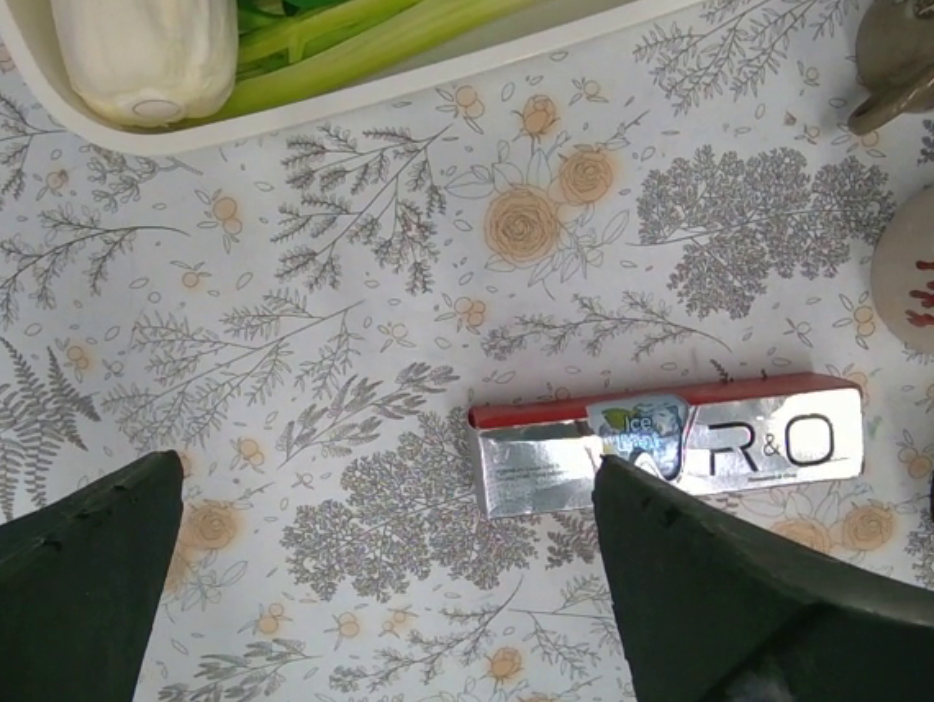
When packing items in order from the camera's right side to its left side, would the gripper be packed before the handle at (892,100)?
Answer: No
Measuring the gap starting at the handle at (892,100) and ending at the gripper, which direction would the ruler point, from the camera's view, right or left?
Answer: Left
